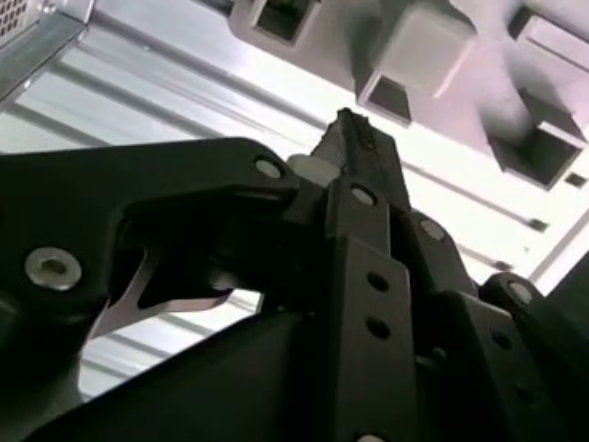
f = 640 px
The distance between the lens and point <23, 141> is 410 millimetres.
Looking at point <496, 12> and point <20, 434>, the one further back is point <496, 12>.
Looking through the camera, point <476, 88> is about 362 millimetres away.
The direct distance between point <540, 159> and point <20, 434> works out to 349 millimetres.
The 3D distance between point <476, 88> and point <23, 141> comes to 285 millimetres.
